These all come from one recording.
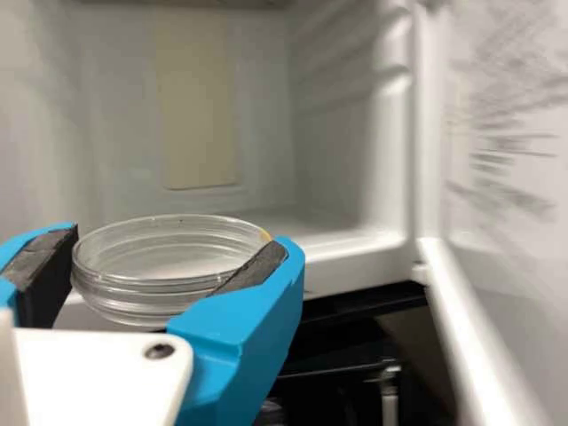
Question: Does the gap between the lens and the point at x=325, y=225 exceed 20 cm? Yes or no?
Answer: yes

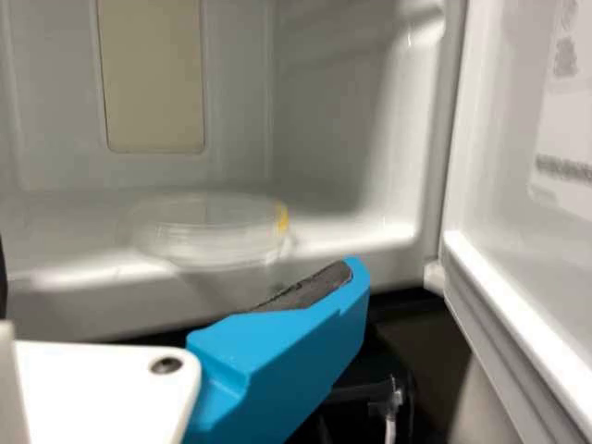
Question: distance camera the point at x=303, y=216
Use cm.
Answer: Looking through the camera, the point at x=303, y=216 is about 32.8 cm away.

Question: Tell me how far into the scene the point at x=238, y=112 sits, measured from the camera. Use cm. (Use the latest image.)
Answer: The point at x=238, y=112 lies at roughly 48.0 cm from the camera.

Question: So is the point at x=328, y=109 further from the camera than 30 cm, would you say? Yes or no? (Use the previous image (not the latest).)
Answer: yes

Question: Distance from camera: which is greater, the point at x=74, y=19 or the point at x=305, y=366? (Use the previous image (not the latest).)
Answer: Comparing the point at x=74, y=19 with the point at x=305, y=366, the object at greater depth is the point at x=74, y=19.

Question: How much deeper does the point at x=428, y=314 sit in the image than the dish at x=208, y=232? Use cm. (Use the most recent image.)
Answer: The depth of the point at x=428, y=314 minus the depth of the dish at x=208, y=232 comes out to 5.1 cm.

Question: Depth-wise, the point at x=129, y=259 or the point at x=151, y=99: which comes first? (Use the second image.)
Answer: When the point at x=129, y=259 and the point at x=151, y=99 are compared by distance to the camera, the closer is the point at x=129, y=259.

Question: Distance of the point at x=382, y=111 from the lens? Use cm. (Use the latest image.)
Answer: The point at x=382, y=111 is at a depth of 30.6 cm.

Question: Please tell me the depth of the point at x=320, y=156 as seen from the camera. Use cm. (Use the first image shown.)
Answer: The depth of the point at x=320, y=156 is 48.8 cm.

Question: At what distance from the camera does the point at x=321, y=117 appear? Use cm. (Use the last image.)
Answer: The camera's distance to the point at x=321, y=117 comes out to 39.4 cm.

